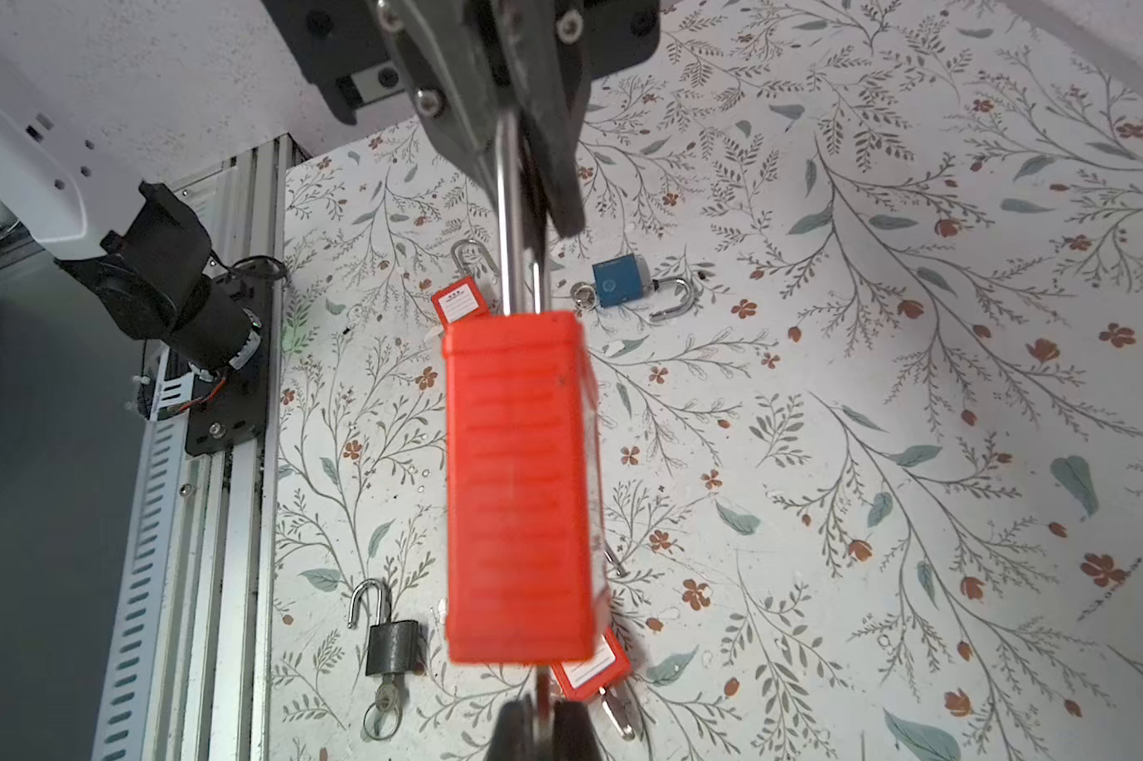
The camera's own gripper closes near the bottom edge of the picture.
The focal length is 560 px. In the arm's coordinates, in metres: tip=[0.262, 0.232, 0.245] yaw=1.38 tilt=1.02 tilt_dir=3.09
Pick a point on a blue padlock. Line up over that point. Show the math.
Blue padlock: at (620, 274)
Going straight down, the gripper lands at: (645, 757)
Offset right in the picture ≈ 0.014 m, ignoring height (the point only appears left of the landing spot because of the viewpoint)
Offset up in the picture ≈ 0.304 m
Picture right, in the arm's axes = (cos(yaw), sin(yaw)) = (cos(1.38), sin(1.38)) = (0.190, 0.982)
Picture up, in the arm's axes = (-sin(yaw), cos(yaw)) = (-0.982, 0.190)
Move = offset right × picture right + offset up × picture up = 0.014 × (0.190, 0.982) + 0.304 × (-0.982, 0.190) = (-0.296, 0.072) m
New position = tip + move = (0.262, 0.232) + (-0.296, 0.072) = (-0.034, 0.304) m
Distance to move = √((-0.296)² + 0.072²) = 0.305 m
Lined up already (within 0.02 m)? 0.305 ≥ 0.02, so no
